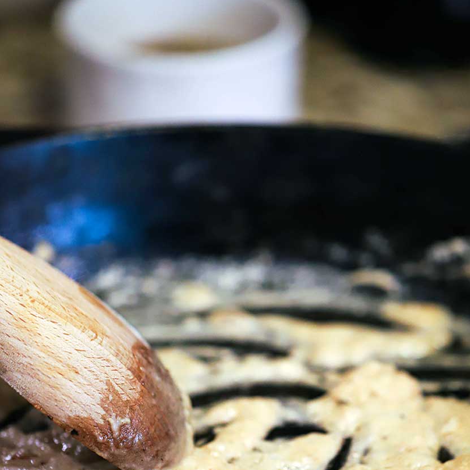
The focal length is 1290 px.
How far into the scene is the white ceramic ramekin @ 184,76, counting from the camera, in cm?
Approx. 45.7 cm.
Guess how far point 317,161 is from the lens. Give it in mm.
Approx. 389 mm.
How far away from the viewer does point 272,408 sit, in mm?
Approx. 354 mm.
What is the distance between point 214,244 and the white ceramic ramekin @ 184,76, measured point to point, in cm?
Approx. 8.3 cm.
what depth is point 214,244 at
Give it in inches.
Approx. 15.9 in.
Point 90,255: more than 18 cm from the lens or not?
Yes.
